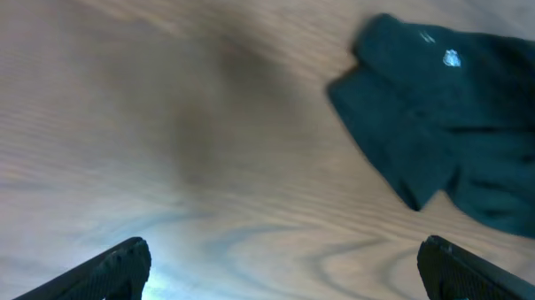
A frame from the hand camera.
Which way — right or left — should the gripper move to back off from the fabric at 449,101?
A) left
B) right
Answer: A)
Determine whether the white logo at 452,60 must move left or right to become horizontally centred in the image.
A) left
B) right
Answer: A)
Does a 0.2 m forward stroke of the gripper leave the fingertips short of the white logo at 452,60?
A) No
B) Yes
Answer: B)
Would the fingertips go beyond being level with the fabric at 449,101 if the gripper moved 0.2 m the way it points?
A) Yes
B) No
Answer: B)
